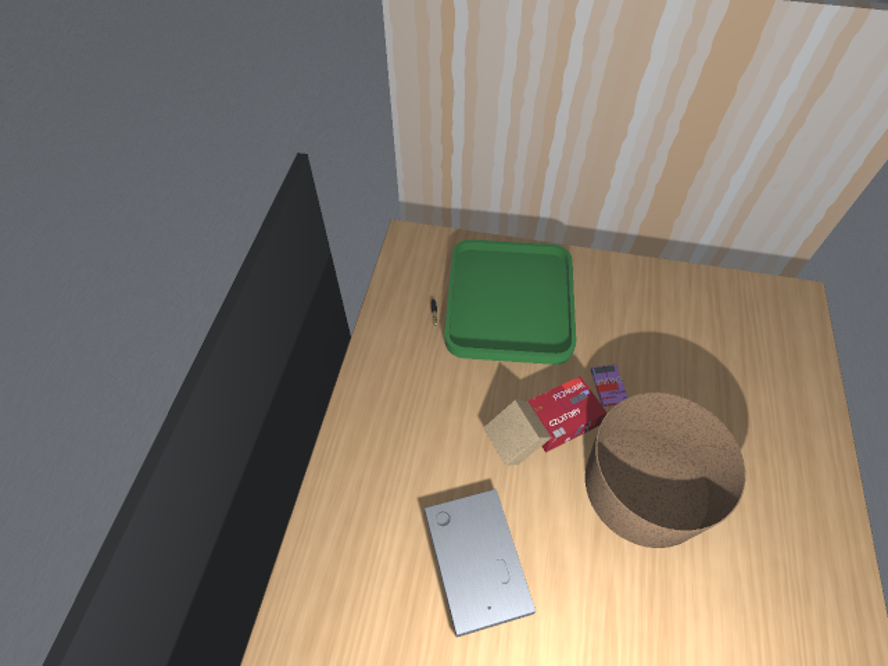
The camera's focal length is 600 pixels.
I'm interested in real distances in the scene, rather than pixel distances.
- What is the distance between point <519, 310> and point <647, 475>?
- 36.0 cm
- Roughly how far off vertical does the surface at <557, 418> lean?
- 90 degrees
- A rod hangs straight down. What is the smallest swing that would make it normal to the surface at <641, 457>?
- 0 degrees
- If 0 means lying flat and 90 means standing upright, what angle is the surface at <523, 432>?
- 43 degrees
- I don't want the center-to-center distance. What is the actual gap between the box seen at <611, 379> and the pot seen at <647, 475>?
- 4.5 cm
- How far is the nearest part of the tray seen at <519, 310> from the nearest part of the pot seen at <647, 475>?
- 14.6 cm
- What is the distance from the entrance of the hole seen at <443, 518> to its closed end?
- 0.6 cm
